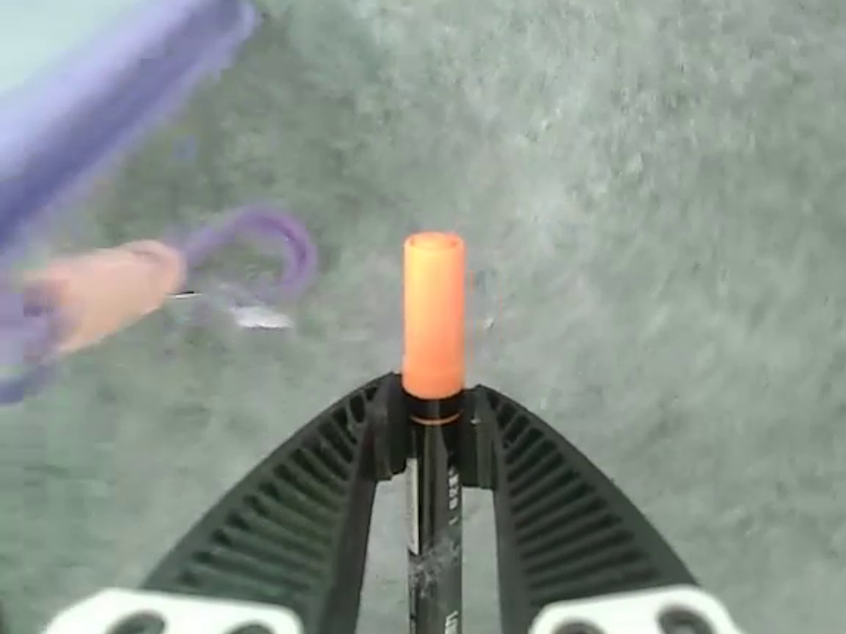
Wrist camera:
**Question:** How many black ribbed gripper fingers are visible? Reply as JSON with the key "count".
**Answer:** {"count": 2}

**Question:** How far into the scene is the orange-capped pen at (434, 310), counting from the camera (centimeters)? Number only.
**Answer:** 12.2

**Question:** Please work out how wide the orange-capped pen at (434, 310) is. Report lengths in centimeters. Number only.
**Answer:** 1.2

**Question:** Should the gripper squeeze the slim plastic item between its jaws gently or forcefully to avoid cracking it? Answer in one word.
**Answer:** Gently

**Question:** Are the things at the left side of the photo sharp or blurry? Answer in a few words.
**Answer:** Blurry and smeared

